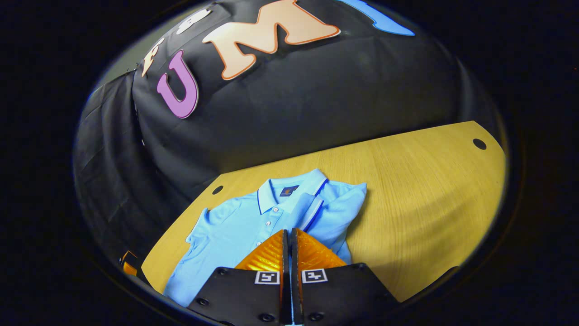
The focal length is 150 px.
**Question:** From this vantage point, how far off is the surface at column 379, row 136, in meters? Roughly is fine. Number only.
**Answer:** 0.34

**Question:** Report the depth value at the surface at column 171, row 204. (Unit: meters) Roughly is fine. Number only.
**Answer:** 0.61

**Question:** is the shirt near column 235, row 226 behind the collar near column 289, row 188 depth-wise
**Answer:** no

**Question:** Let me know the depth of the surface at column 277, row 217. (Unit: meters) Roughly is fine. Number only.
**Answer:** 0.25

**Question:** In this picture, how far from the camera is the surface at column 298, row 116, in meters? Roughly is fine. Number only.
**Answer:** 0.36

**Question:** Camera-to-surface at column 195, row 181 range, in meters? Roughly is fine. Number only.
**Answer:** 0.61

